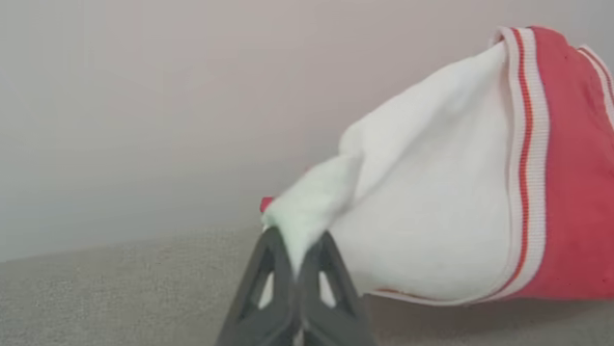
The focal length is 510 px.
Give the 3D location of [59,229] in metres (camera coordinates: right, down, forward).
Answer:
(-0.313, 0.072, 0.635)

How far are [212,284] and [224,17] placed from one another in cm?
27.9

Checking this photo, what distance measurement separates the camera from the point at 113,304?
33.3cm

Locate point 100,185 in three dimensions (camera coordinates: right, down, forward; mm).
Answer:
(-248, 16, 606)

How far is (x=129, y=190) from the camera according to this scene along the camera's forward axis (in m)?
0.616

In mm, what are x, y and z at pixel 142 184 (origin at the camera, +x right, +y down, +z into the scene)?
(-199, 15, 613)

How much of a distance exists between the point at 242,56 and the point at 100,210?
0.270 m

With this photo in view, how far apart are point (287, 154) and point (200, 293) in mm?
300

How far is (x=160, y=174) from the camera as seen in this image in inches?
23.99

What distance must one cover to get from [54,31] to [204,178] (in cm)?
22.9

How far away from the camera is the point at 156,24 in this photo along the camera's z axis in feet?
1.638

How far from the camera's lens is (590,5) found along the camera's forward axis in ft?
1.830

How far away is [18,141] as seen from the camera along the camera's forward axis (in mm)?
553

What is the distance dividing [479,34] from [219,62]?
284 millimetres

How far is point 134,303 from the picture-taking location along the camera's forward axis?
0.333 metres

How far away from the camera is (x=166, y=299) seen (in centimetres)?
33.7

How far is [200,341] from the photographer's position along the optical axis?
30.8 cm
